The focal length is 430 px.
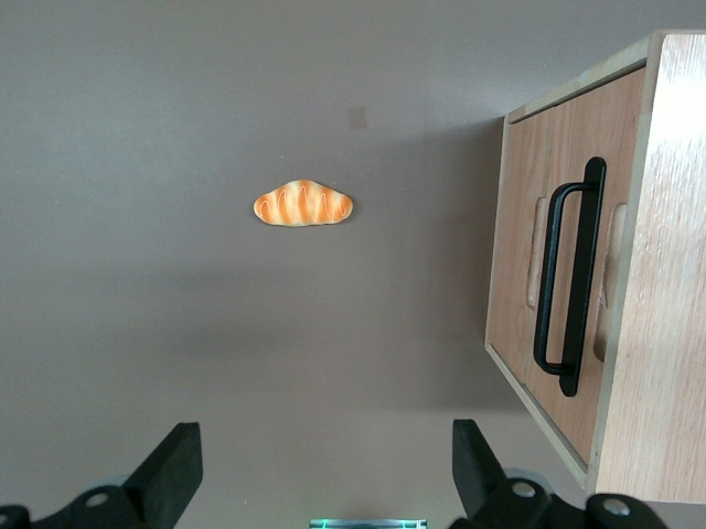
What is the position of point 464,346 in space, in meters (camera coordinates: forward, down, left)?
(0.647, 0.115, -0.164)

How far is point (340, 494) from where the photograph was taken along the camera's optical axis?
70.3 cm

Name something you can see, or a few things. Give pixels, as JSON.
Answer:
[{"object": "top drawer", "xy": [556, 263]}]

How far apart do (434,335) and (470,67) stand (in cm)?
38.1

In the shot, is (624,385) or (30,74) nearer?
(624,385)

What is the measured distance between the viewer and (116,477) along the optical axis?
0.71 meters

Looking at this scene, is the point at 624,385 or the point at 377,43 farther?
the point at 377,43

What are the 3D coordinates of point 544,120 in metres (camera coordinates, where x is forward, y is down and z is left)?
(0.459, -0.162, -0.203)

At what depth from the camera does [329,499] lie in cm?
70.6

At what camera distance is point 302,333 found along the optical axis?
0.65 meters

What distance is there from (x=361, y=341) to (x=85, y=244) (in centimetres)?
43.9

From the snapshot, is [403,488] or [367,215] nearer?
[367,215]

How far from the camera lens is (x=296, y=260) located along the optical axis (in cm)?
63.3

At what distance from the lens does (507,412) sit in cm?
66.4

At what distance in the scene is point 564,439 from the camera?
1.250 feet

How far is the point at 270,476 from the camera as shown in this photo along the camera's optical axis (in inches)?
27.60

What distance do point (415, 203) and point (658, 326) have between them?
1.198 ft

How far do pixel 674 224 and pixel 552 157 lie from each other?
6.79 inches
